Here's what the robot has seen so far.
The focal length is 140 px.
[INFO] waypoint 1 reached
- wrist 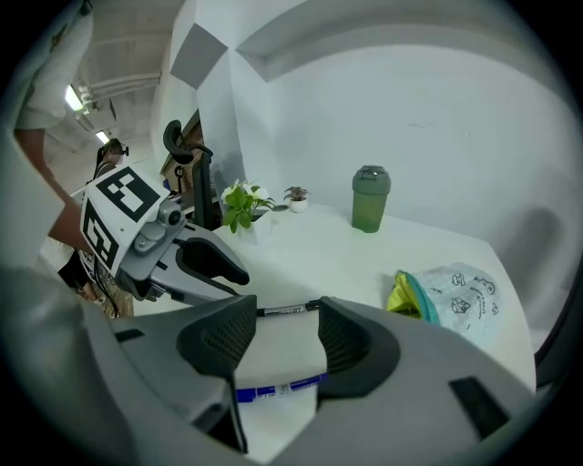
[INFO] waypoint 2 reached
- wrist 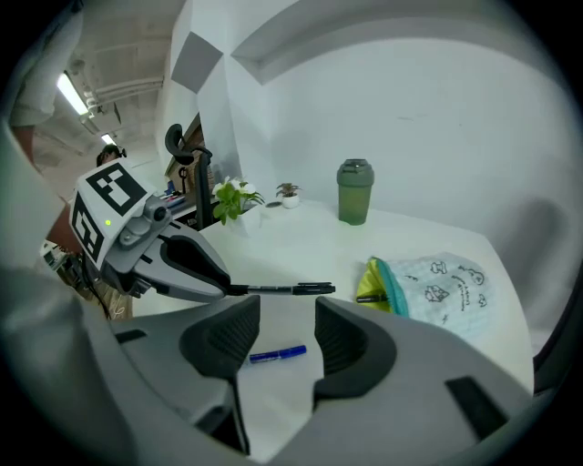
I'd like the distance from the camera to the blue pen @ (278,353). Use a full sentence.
Relative to the camera, the blue pen @ (278,353) sits at a depth of 10.9 centimetres.
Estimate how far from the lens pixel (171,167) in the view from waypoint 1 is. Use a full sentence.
From the lens, pixel (171,167) in the view from waypoint 1 is about 216.8 centimetres away.
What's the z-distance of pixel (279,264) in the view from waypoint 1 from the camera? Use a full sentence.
The photo places pixel (279,264) in the view from waypoint 1 at a depth of 25.9 centimetres.
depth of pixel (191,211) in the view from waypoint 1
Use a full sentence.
By my estimate, pixel (191,211) in the view from waypoint 1 is 94.8 centimetres from the camera.
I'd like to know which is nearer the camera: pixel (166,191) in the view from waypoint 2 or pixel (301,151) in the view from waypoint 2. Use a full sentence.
Comparing how far pixel (166,191) in the view from waypoint 2 and pixel (301,151) in the view from waypoint 2 are from the camera, the nearer is pixel (301,151) in the view from waypoint 2.
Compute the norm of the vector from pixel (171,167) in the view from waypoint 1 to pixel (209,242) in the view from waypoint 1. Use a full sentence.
Measured point to point, pixel (171,167) in the view from waypoint 1 and pixel (209,242) in the view from waypoint 1 are 336.4 centimetres apart.
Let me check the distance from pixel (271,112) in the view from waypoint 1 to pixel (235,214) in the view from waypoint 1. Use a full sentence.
The estimated distance from pixel (235,214) in the view from waypoint 1 to pixel (271,112) in the view from waypoint 1 is 59.1 centimetres.
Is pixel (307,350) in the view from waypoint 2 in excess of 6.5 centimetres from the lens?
Yes
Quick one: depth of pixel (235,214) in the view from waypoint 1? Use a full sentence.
The camera depth at pixel (235,214) in the view from waypoint 1 is 24.3 centimetres.
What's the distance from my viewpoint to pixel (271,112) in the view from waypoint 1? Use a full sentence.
The distance between the lens and pixel (271,112) in the view from waypoint 1 is 52.3 centimetres.
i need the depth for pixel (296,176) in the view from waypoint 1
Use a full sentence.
The z-distance from the camera to pixel (296,176) in the view from waypoint 1 is 62.0 centimetres.
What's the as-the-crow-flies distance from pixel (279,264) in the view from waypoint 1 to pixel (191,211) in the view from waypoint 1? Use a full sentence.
Pixel (279,264) in the view from waypoint 1 and pixel (191,211) in the view from waypoint 1 are 105.2 centimetres apart.
